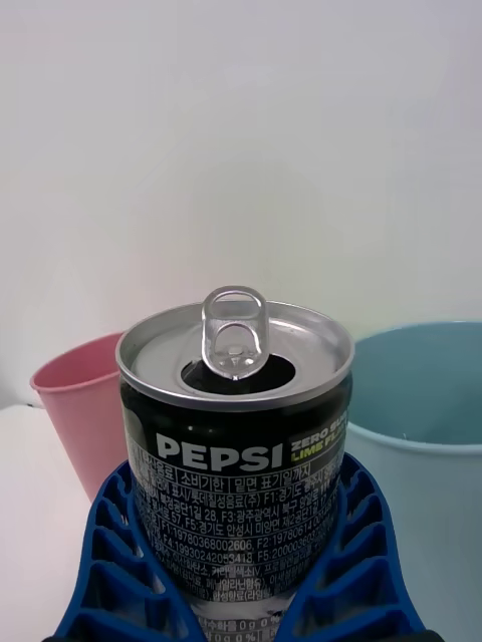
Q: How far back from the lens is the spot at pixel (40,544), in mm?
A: I'd say 507 millimetres.
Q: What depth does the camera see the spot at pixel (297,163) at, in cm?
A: Approximately 39.9 centimetres.
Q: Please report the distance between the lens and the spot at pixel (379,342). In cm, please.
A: Maybe 32.6 centimetres.
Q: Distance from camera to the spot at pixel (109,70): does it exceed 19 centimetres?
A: yes
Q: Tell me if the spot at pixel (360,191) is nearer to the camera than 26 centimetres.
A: no
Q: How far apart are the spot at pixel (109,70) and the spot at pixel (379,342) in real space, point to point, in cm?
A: Roughly 44.1 centimetres.
